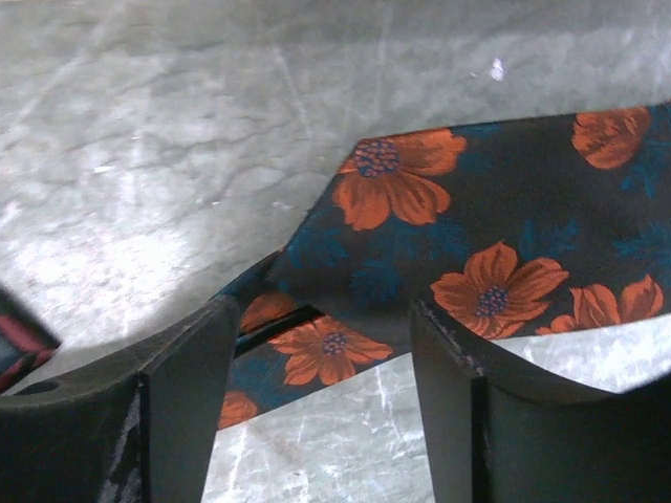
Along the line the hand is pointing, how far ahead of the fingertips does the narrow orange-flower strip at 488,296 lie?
About 0.6 centimetres

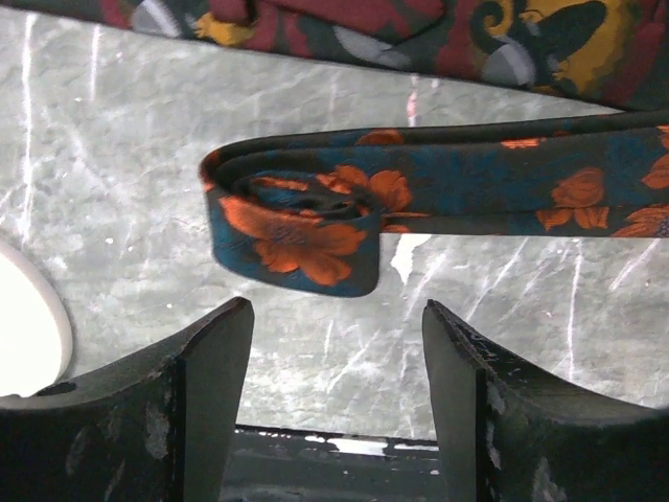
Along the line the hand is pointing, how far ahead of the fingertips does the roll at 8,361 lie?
About 3.2 centimetres

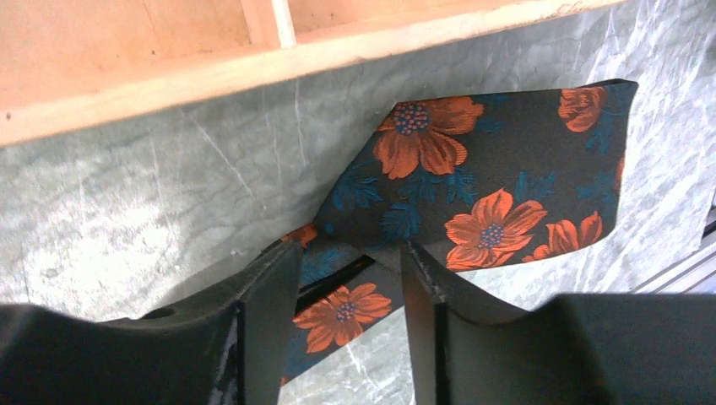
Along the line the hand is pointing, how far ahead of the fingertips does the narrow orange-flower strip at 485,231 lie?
About 0.8 centimetres

